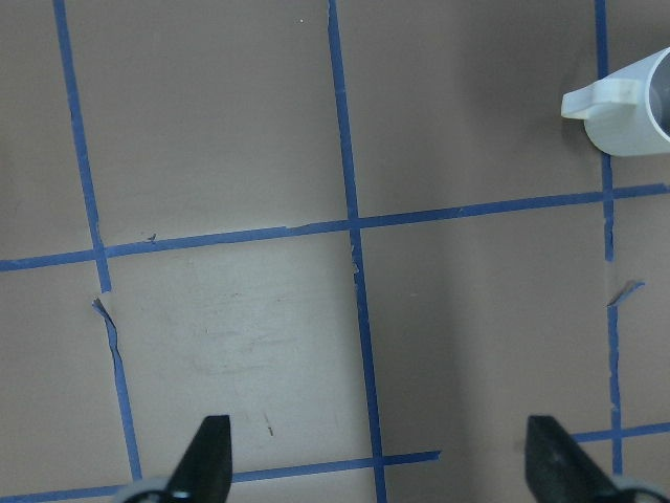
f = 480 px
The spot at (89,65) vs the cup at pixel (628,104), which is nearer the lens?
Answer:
The cup at pixel (628,104)
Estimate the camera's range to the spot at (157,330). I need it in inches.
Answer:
Around 18.2 in
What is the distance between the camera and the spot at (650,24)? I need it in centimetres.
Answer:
Around 43.5 cm
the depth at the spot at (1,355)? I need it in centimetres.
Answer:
Around 46.3 cm
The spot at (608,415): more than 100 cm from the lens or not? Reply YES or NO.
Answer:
NO
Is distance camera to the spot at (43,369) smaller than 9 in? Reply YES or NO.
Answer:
NO
